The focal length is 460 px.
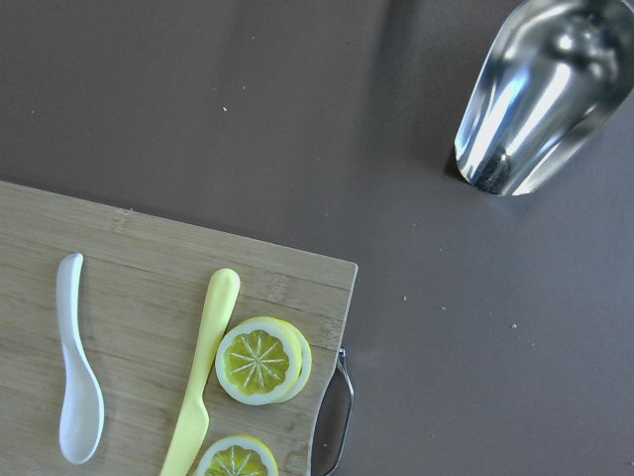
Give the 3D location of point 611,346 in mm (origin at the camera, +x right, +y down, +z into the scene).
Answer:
(210, 79, 327)

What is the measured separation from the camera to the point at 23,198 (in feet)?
1.187

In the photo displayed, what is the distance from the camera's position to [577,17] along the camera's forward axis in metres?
0.319

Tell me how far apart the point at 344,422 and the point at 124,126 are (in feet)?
0.959

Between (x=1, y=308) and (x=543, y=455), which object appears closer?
(x=543, y=455)

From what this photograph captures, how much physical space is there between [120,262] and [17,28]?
9.17 inches

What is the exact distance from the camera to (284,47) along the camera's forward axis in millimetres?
371

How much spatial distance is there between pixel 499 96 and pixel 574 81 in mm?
53

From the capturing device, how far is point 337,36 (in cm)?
36.8

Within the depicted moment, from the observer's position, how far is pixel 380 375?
340 mm

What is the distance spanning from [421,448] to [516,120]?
0.807 ft

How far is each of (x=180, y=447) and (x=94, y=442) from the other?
6.4 cm

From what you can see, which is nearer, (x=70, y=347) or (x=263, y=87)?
(x=70, y=347)

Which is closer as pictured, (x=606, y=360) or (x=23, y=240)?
(x=606, y=360)

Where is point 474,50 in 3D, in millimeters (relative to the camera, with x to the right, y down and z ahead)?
(121, -145, 356)

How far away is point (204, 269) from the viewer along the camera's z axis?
34.3 cm

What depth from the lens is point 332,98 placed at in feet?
1.191

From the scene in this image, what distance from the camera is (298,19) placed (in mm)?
372

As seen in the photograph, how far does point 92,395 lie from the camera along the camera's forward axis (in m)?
0.333

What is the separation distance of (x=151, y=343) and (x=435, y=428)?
8.59 inches

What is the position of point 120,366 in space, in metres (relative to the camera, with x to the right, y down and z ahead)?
(-0.147, 0.097, 0.341)
